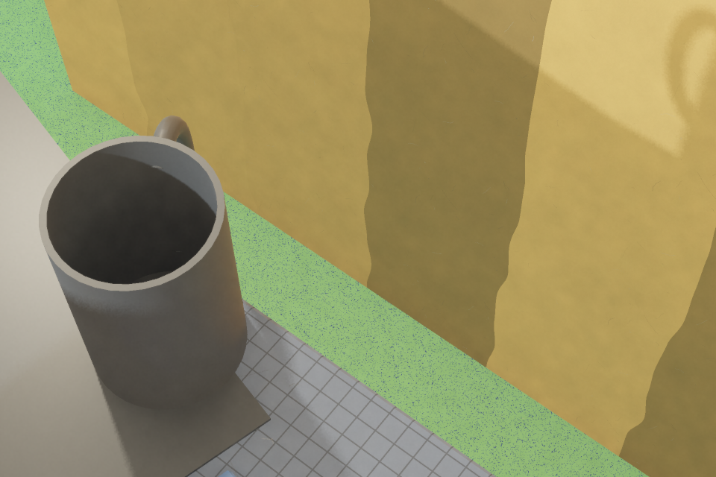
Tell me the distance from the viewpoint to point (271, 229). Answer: The estimated depth of point (271, 229) from the camera is 144.7 centimetres.
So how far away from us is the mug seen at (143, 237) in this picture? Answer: The distance from the camera to the mug seen at (143, 237) is 59.2 centimetres.
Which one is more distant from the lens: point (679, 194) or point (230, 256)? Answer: Between point (679, 194) and point (230, 256), the more distant from the lens is point (679, 194).
